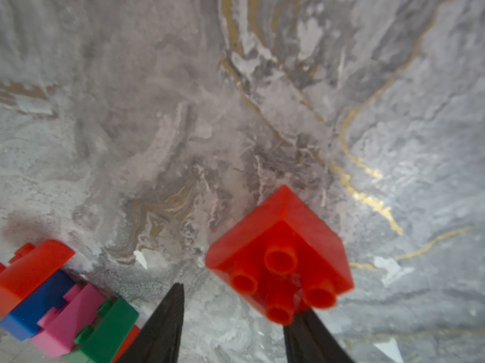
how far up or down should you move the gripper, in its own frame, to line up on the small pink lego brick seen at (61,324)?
4 centimeters down
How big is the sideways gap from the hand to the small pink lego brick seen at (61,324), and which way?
11 centimeters to the left
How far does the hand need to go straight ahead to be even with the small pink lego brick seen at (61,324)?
1 centimeter
